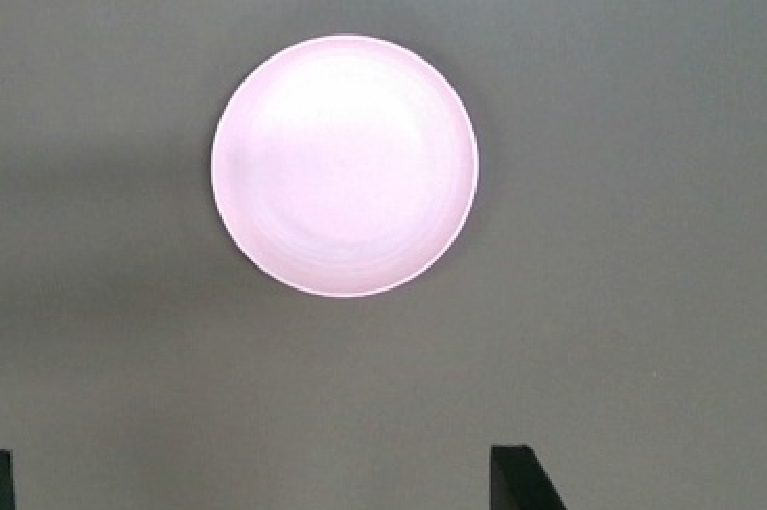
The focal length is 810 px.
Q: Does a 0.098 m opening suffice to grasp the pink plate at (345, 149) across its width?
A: no
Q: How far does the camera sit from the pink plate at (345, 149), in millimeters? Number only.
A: 609
